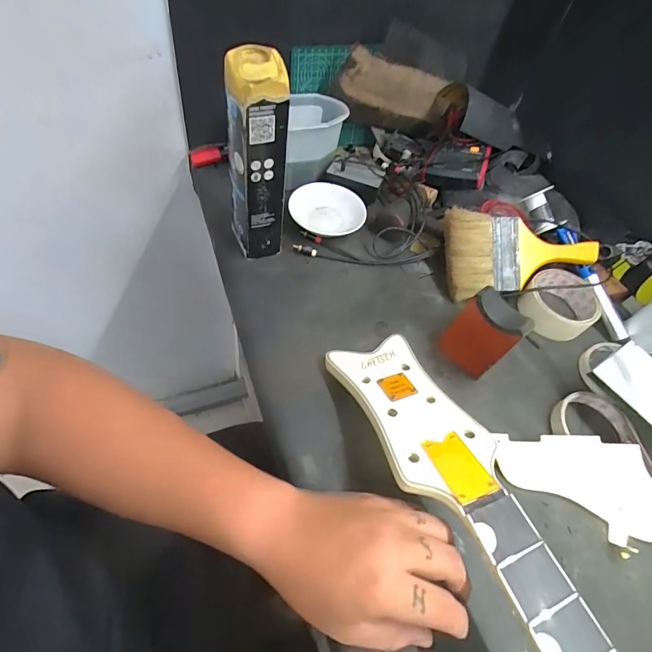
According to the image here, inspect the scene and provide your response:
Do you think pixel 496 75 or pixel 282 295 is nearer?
pixel 282 295

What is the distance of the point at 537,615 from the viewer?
0.25 metres

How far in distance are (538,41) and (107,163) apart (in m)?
0.72

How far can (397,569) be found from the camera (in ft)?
0.85

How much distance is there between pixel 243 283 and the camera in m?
0.49

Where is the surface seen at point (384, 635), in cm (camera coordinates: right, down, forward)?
(4.0, 21.4, 27.1)

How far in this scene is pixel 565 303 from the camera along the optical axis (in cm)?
53.7

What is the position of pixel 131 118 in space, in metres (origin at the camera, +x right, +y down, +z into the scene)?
(-0.282, -0.301, 0.570)

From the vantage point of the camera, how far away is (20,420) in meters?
0.28

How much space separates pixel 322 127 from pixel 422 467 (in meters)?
0.42

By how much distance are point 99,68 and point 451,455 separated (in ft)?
2.20

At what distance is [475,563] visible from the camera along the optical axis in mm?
338

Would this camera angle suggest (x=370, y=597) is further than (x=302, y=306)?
No

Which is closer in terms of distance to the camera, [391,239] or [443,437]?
[443,437]

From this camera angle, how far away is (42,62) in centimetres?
59.4

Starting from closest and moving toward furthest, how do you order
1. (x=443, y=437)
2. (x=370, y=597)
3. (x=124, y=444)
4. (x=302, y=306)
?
(x=370, y=597)
(x=124, y=444)
(x=443, y=437)
(x=302, y=306)

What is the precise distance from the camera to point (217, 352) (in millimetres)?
1005

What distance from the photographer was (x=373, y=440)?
1.241 feet

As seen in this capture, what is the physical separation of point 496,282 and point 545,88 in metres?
0.48

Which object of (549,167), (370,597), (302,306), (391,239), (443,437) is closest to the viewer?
(370,597)

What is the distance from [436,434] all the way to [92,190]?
2.192 feet

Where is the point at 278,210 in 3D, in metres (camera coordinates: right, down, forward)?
(-0.053, -0.128, 0.439)

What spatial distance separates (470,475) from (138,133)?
23.94 inches
